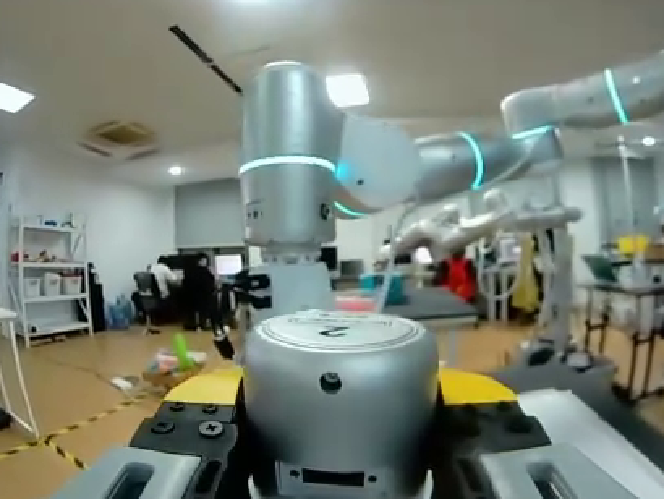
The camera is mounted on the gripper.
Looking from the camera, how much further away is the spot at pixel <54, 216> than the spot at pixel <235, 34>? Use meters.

1.46 m

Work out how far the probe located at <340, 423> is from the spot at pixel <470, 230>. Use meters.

1.51 m

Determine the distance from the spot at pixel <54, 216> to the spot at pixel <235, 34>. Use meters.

3.62 m

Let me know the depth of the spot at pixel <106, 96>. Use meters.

2.56 m

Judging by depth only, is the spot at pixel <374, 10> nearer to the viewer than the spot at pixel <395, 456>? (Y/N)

N

